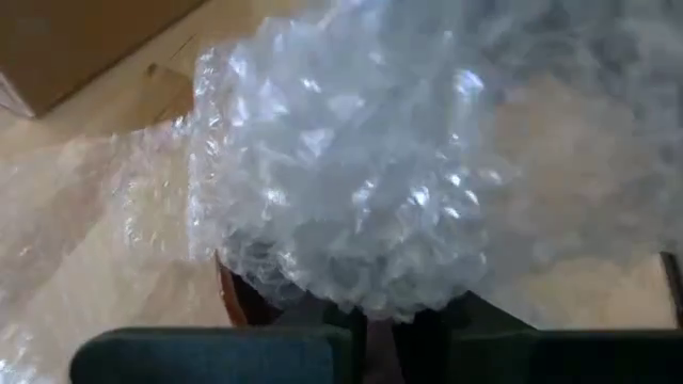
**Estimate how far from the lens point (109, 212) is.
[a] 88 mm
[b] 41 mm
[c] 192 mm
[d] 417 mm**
[c]

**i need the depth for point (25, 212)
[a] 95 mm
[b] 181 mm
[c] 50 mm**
[b]

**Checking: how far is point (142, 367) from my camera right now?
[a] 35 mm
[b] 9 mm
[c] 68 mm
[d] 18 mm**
[a]

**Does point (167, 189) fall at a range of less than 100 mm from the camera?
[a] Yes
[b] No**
[b]

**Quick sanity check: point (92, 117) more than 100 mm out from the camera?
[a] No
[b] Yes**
[b]

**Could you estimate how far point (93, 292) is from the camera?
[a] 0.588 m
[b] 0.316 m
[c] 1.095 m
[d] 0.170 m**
[d]

